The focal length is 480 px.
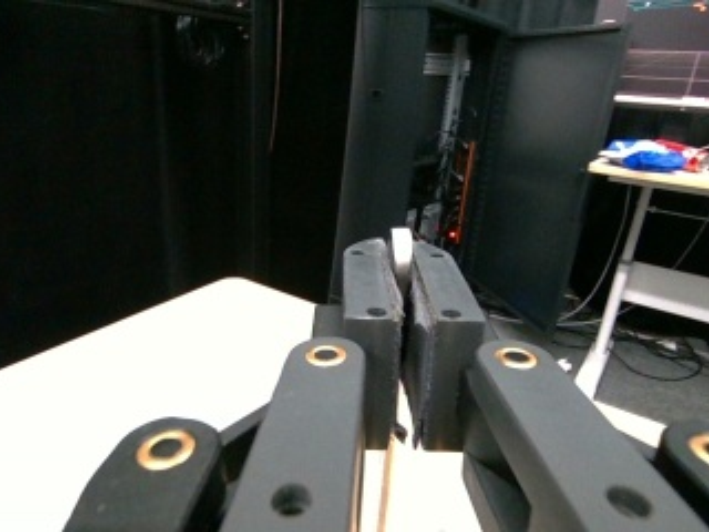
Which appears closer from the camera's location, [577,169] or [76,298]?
[76,298]

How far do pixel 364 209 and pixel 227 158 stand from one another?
18.71 inches

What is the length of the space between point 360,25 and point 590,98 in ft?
2.34

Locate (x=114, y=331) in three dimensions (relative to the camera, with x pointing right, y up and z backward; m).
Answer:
(-0.284, -0.077, -0.566)

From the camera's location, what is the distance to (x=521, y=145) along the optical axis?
5.696 feet

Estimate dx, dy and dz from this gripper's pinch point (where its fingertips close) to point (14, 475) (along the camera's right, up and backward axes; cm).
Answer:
(-26.3, -15.0, -24.5)

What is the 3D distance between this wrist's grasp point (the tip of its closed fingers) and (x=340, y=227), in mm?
1412

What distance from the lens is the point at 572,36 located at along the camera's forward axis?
1.48 m

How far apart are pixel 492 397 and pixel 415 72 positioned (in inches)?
59.13

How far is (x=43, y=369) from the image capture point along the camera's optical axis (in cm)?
48.9

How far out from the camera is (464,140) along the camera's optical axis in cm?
194.4

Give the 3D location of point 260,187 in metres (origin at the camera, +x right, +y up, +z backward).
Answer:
(-0.298, 0.250, -1.528)

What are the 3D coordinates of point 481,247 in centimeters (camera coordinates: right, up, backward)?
(53.1, 7.9, -201.1)

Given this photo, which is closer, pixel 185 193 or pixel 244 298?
pixel 244 298

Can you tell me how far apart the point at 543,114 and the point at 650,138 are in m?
0.37

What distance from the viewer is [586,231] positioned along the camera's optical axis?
6.083 feet

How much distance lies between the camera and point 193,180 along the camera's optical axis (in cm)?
146.2

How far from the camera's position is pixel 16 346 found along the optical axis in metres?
1.21

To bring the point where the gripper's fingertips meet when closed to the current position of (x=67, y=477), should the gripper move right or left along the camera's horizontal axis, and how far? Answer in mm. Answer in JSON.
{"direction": "left", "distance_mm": 224}

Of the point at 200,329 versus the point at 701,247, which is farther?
the point at 701,247

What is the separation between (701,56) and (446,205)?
3.146ft

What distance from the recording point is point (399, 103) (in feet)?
4.88

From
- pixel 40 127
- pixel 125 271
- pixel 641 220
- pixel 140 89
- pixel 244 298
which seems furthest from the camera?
pixel 641 220

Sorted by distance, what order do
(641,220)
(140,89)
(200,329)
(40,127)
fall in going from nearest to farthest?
(200,329), (40,127), (140,89), (641,220)

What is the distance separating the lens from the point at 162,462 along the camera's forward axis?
54 mm

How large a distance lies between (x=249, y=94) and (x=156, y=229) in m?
0.48

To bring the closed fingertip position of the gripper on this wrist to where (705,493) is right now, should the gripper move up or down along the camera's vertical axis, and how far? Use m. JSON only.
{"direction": "down", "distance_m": 0.018}
